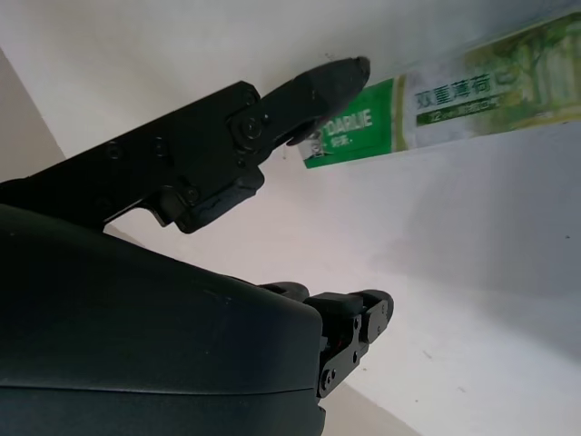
Pixel 543,145 lies at roughly 158 millimetres from the camera.
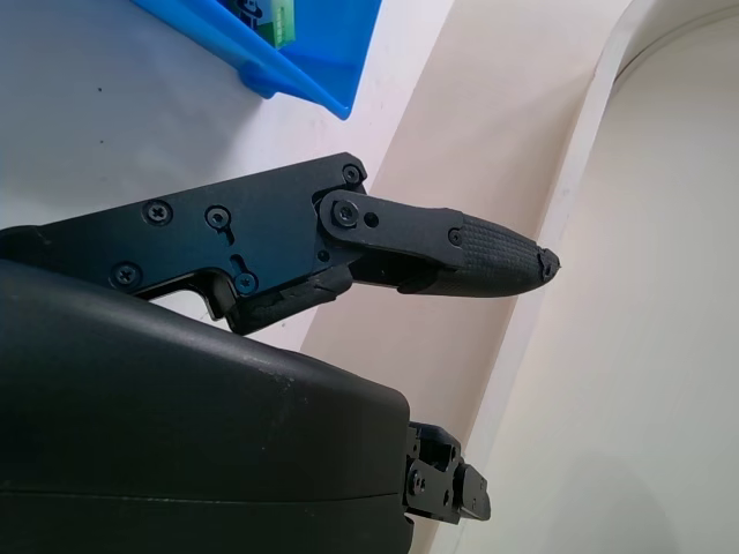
Pixel 463,334 lies at roughly 571 millimetres from the camera.
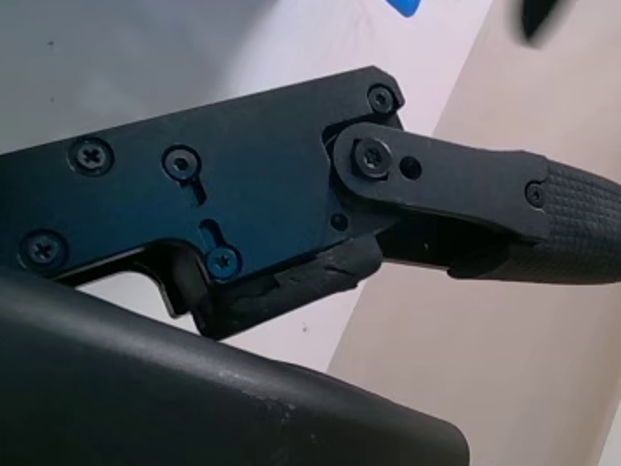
Pixel 56,136 lies at roughly 264 millimetres from the camera.
